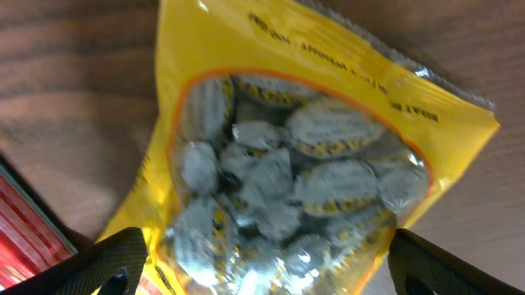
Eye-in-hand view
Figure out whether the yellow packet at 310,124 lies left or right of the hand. Right
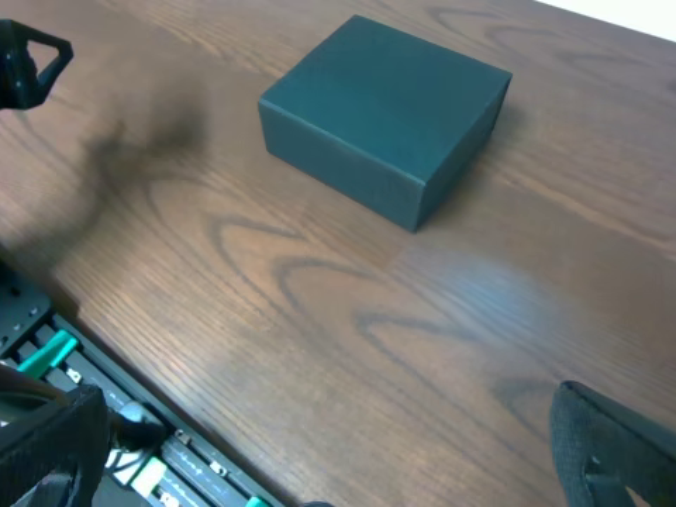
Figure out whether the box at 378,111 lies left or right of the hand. Right
